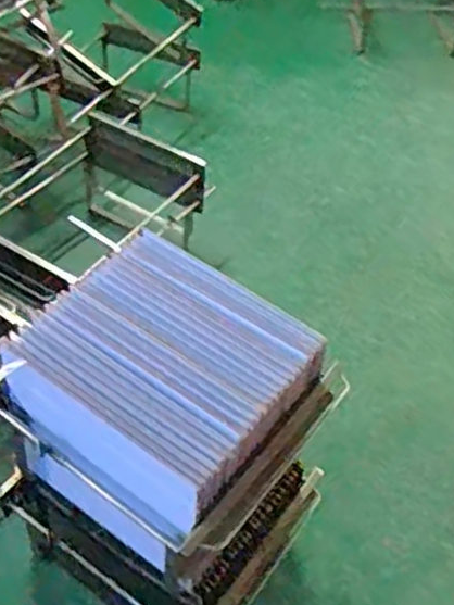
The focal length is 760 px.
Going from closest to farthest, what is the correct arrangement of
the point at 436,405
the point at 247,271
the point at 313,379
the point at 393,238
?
the point at 313,379
the point at 436,405
the point at 247,271
the point at 393,238

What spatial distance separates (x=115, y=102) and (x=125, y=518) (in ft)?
5.880

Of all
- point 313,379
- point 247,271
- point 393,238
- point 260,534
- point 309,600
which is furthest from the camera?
point 393,238

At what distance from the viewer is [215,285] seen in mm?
1291

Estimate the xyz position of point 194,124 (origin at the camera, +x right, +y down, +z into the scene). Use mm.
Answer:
(-122, -671, 2863)

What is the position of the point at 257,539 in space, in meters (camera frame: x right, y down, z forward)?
(0.054, 0.418, 1.353)

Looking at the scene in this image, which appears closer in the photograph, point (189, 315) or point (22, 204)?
point (189, 315)

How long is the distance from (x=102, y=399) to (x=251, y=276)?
106.8 cm

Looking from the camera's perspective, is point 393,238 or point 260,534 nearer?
point 260,534

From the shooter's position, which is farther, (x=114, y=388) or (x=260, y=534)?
(x=260, y=534)

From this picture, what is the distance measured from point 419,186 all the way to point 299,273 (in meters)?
0.757

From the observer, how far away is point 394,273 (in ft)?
7.944

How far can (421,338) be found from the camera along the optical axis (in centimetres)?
220.7

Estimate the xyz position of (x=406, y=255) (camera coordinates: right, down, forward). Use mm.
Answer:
(579, -152, 2497)

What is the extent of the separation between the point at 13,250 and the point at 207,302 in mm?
1225

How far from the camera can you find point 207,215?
2.333 metres

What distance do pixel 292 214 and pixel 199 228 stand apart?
36.2cm

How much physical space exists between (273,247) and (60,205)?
70.5cm

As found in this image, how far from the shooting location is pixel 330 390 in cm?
126.1

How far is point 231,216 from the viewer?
7.853 feet

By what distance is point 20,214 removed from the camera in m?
2.333

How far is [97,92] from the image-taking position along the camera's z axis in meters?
2.503

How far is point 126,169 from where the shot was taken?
249.0 centimetres
